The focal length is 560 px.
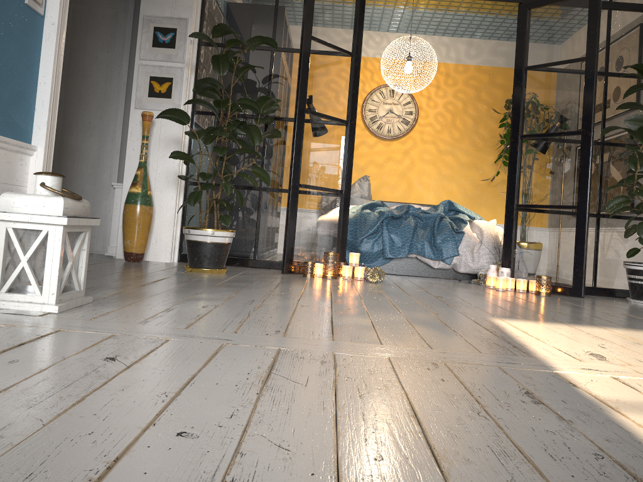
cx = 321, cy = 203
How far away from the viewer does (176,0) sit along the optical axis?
14.5ft

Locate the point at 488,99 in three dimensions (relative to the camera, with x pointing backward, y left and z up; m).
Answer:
(-7.17, -2.15, 1.34)

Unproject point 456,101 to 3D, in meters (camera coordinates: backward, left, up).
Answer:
(-7.17, -1.74, 1.31)

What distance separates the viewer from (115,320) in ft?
6.00

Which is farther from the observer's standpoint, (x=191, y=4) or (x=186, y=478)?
(x=191, y=4)

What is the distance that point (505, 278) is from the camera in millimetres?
4116

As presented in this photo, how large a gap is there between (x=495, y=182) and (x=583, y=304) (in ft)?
12.1

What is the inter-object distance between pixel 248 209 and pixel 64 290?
2.51m

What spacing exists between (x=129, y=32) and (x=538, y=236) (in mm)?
3722

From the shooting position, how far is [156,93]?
14.3 ft

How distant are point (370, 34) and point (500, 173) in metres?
2.45

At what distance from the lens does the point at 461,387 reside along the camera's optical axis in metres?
1.33

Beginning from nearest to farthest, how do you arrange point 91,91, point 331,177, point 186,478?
point 186,478 → point 331,177 → point 91,91

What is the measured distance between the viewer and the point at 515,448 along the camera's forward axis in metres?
0.96

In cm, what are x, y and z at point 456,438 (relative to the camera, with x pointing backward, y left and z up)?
(-99, -24, -42)

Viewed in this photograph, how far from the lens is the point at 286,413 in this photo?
3.43ft

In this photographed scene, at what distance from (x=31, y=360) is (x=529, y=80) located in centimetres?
413

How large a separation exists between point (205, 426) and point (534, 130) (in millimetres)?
4001

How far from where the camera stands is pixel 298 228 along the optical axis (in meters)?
4.09

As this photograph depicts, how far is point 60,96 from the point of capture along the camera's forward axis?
476 cm

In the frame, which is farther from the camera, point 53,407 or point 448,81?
point 448,81

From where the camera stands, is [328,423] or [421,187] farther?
[421,187]

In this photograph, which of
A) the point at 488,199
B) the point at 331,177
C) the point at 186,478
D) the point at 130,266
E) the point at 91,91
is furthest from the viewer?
the point at 488,199
